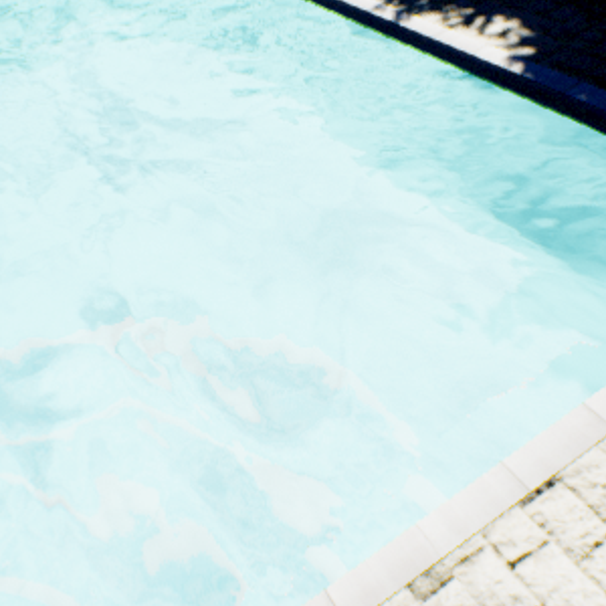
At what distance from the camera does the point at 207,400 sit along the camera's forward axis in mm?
8478

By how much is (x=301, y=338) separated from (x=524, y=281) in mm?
3143

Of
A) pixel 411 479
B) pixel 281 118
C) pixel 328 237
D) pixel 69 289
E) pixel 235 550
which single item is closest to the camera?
pixel 235 550

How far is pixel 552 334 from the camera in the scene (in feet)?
27.3

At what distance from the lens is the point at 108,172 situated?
1419 cm

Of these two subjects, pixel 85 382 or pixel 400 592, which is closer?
pixel 400 592

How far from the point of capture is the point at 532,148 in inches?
367

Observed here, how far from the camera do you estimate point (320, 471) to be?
749 centimetres

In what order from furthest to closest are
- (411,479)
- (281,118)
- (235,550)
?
(281,118) > (411,479) > (235,550)

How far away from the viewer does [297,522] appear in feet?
21.8

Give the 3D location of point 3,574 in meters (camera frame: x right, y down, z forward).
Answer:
(-2.99, 2.68, 6.40)

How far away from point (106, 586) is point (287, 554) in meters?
1.74

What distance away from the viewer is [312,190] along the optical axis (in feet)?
38.4

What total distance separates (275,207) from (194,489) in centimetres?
595

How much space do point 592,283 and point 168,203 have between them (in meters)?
7.79

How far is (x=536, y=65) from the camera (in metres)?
8.63

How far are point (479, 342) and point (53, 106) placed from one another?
1455cm

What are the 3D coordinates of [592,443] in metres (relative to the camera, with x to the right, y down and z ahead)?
(2.19, 1.05, 5.16)

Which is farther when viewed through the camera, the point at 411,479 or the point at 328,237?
the point at 328,237

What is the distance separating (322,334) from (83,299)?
4.59 metres

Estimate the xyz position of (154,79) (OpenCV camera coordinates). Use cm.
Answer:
(-411, -615, 1718)

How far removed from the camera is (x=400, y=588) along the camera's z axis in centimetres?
478

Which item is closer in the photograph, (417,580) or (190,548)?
(417,580)
